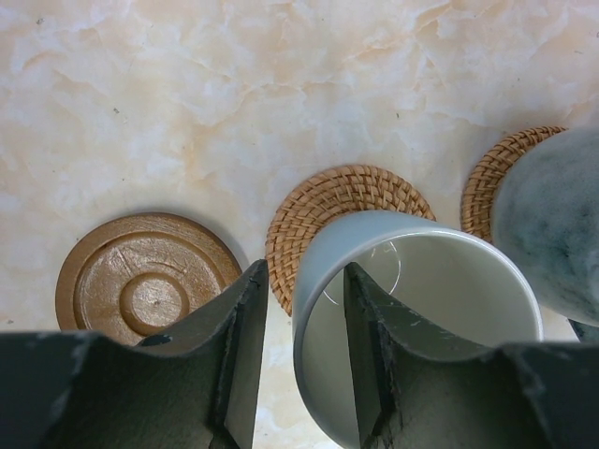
Depth estimate for the spot at (109, 55), please. A rough figure will do.
Answer: around 197 mm
Tell me the depth offset from the spot at (321, 253) to the spot at (236, 66). A rough figure will do.
Answer: around 60 mm
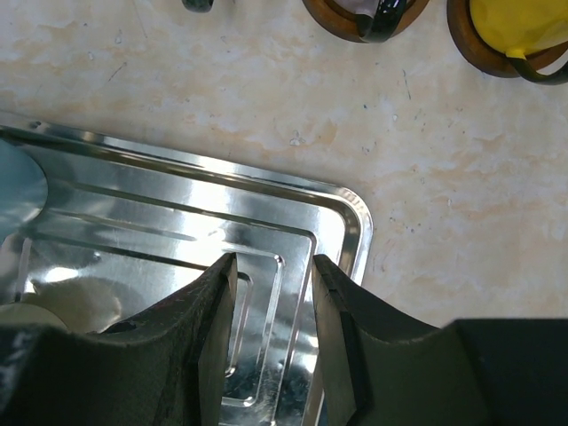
Depth estimate for the spot at (295, 357), please. A rough figure will do.
Answer: around 286 mm
Tell me the depth offset from the spot at (363, 25) to the spot at (443, 145). A rough figure will do.
Answer: around 60 mm
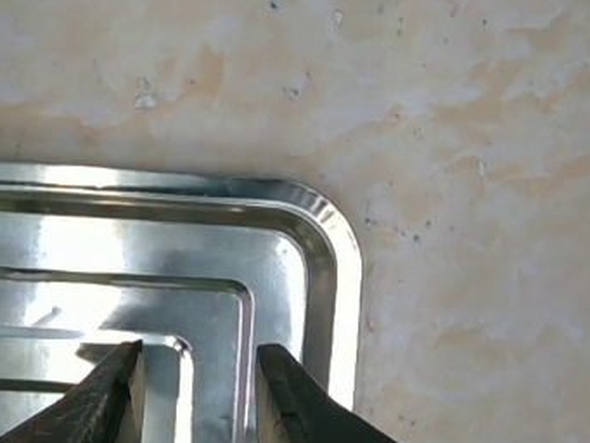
Depth estimate for the spot at (587, 78), please. A rough figure will do.
Answer: around 297 mm
